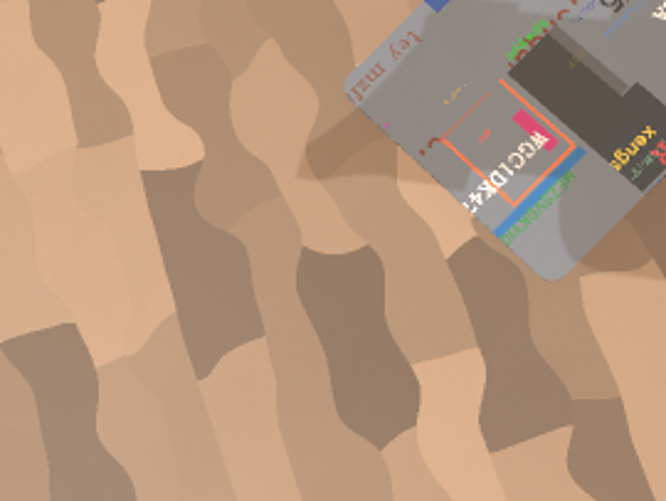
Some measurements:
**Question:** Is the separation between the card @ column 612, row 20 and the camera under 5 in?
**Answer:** no

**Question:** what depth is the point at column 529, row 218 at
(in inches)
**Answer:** 7.4 in, roughly.

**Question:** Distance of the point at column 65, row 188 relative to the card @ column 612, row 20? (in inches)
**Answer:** I'd say 4.2 in.

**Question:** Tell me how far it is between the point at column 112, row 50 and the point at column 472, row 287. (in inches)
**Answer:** roughly 3.3 in

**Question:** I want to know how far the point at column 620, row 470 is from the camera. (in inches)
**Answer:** Around 7.1 in.

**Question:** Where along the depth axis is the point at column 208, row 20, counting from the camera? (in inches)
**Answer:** That's 7.9 in.

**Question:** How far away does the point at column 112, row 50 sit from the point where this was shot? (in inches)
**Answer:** I'd say 8.0 in.

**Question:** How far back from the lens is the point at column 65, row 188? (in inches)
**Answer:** Its depth is about 7.8 in.

